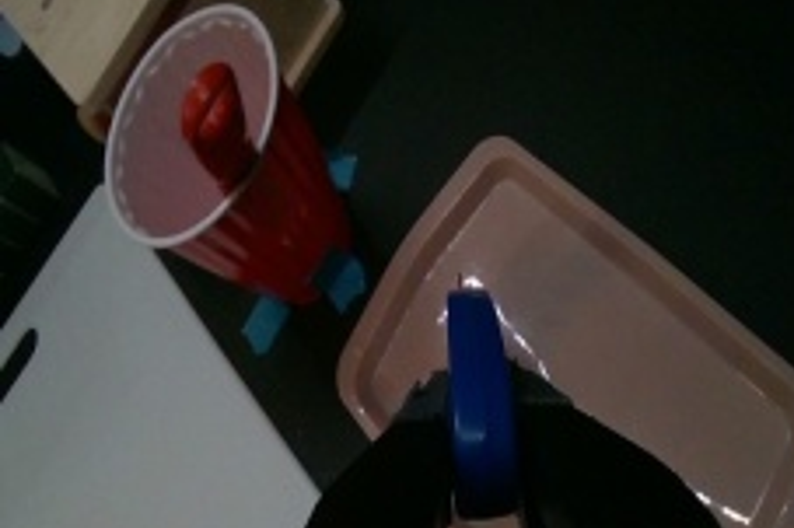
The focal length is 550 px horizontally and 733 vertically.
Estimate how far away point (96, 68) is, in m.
0.298
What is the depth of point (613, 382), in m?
0.264
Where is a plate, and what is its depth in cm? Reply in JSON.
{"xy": [666, 354], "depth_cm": 25.8}
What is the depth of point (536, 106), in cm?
32.2
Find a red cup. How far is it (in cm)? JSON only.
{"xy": [299, 208], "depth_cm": 28.1}
